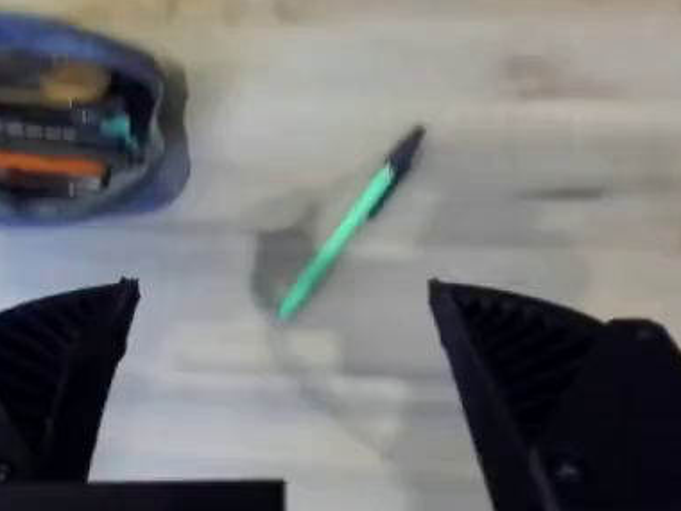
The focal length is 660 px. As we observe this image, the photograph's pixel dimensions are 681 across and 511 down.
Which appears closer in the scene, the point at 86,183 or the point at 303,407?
the point at 86,183

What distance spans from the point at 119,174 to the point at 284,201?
0.102m

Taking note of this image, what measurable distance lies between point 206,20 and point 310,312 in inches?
7.71

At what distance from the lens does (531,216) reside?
1.345ft

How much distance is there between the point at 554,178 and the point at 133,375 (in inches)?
11.48

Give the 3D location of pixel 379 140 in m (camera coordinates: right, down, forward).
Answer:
(0.023, -0.071, 0.408)

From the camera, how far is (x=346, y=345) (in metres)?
0.417

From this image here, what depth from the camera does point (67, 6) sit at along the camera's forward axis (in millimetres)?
402

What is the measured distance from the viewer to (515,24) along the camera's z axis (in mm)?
403

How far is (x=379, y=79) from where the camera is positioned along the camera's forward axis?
15.96 inches

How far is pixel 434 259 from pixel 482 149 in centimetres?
7.3

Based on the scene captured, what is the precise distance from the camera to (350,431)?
421 millimetres

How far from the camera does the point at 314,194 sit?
1.346 feet

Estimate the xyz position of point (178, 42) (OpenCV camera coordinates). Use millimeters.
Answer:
(-103, -135, 404)

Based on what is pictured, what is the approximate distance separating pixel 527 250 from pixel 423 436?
13.2 cm

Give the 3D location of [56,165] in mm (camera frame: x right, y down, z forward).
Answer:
(-172, -54, 381)

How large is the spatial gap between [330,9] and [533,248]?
0.192 meters

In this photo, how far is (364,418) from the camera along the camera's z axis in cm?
42.0

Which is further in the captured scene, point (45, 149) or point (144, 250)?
point (144, 250)

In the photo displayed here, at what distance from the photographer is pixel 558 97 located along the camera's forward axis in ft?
1.331
